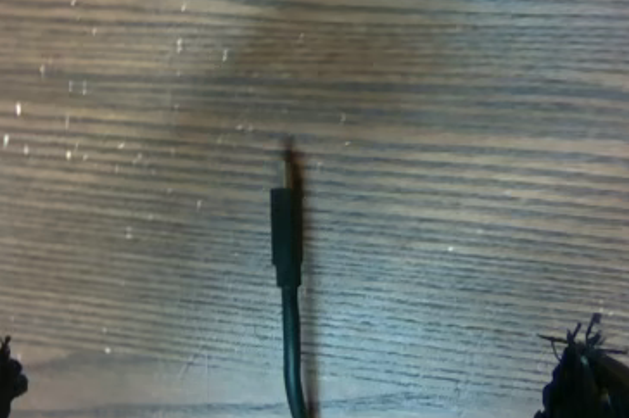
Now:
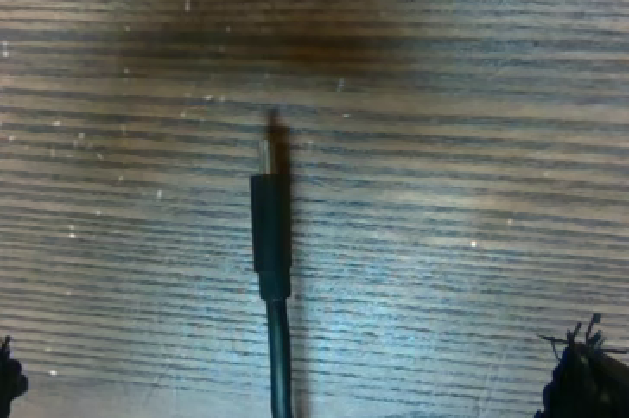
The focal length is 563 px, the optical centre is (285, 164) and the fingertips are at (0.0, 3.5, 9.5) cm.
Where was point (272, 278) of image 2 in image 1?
[285, 272]
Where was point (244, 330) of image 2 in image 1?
[264, 318]
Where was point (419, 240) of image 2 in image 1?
[406, 245]
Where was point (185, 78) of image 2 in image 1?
[222, 112]
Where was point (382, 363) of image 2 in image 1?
[377, 348]
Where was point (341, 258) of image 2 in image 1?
[343, 258]
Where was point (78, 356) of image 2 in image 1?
[128, 337]
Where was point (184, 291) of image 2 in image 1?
[216, 283]
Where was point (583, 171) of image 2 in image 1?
[537, 191]
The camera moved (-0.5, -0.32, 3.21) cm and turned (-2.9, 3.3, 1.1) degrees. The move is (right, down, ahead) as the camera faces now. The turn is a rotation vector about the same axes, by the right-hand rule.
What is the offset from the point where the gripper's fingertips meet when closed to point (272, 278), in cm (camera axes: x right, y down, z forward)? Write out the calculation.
Same point in image 1: (285, 272)
Lens distortion: small
Corrected for the turn = (285, 272) rotated by (2.9, -3.3, -1.1) degrees = (254, 243)
Shift in y = 243 − 278 = -35 px
Pixels from centre = 243 − 164 = 79 px
Depth = (focal length × move down − pixels from centre × move ahead) ÷ shift = (563 × (-0.32) − 79 × 3.21) ÷ (-35) = (-180.16 − 253.59) ÷ (-35) = -433.75 ÷ (-35) = 12.4 cm
Right of the camera = (x − centre x) × depth ÷ focal length = (272 − 285) × 12.4 ÷ 563 = -0.3 cm
Down from the camera = (y − centre y) × depth ÷ focal length = (278 − 164) × 12.4 ÷ 563 = 2.5 cm
Offset = (right, down, depth) − fingertips = (-0.3, 2.5, 12.4) − (0.0, 3.5, 9.5) = (-0.3, -1.0, 2.9) cm
Between the fingers? no
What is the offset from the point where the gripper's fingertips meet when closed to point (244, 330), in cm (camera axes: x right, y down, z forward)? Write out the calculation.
Same point in image 1: (264, 318)
Lens distortion: small
Corrected for the turn = (264, 318) rotated by (2.9, -3.3, -1.1) degrees = (235, 289)
Shift in y = 289 − 330 = -41 px
Pixels from centre = 289 − 164 = 125 px
Depth = (focal length × move down − pixels from centre × move ahead) ÷ shift = (563 × (-0.32) − 125 × 3.21) ÷ (-41) = (-180.16 − 401.25) ÷ (-41) = -581.41 ÷ (-41) = 14.2 cm
Right of the camera = (x − centre x) × depth ÷ focal length = (244 − 285) × 14.2 ÷ 563 = -1.0 cm
Down from the camera = (y − centre y) × depth ÷ focal length = (330 − 164) × 14.2 ÷ 563 = 4.2 cm
Offset = (right, down, depth) − fingertips = (-1.0, 4.2, 14.2) − (0.0, 3.5, 9.5) = (-1.0, 0.7, 4.7) cm
Between the fingers? no
